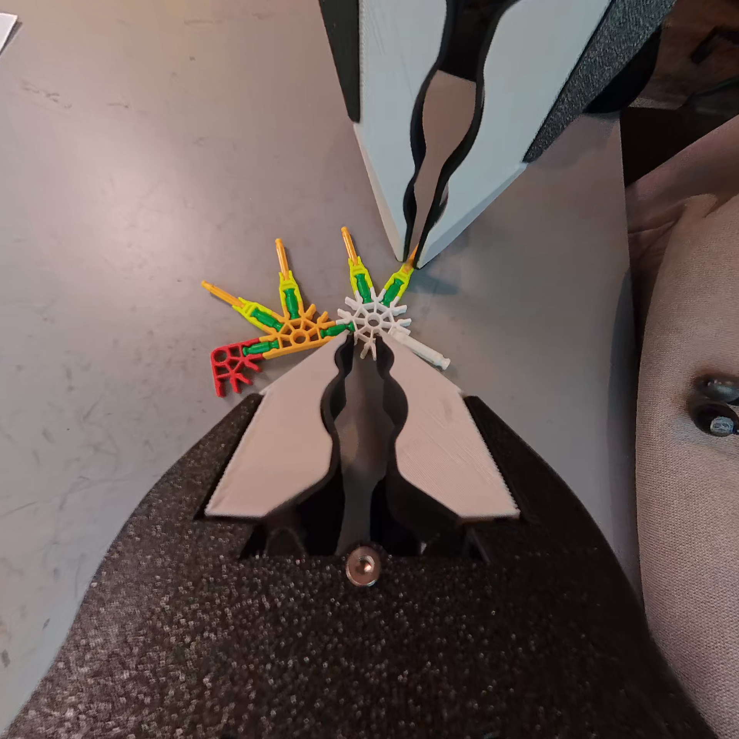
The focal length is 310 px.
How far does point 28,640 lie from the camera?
122mm

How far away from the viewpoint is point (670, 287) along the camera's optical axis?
0.148 meters

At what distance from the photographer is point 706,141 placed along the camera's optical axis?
0.644 ft

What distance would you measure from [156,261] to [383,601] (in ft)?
0.618

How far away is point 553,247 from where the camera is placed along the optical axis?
181 mm

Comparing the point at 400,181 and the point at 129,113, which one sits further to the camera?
the point at 129,113

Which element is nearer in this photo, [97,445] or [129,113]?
[97,445]

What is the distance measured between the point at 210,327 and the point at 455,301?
129mm

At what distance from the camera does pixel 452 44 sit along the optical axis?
198 mm

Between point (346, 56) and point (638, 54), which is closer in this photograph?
point (346, 56)

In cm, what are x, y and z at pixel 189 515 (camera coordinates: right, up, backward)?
(-3.7, -3.0, -6.3)

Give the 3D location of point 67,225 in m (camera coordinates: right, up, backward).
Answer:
(-0.162, 0.077, -0.166)

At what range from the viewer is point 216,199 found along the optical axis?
0.176m

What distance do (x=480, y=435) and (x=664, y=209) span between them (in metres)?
0.222

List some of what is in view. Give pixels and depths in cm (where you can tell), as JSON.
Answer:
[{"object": "white rod", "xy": [423, 351]}, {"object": "white snowflake connector", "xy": [372, 321], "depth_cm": 16.2}, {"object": "red corner connector", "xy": [232, 368], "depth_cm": 15.2}, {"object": "grey table", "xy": [140, 200], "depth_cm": 17.3}, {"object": "orange half-round connector", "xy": [298, 334], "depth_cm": 15.5}]

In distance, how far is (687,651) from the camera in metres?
0.114

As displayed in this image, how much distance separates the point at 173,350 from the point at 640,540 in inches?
9.08

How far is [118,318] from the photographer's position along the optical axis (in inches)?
6.13
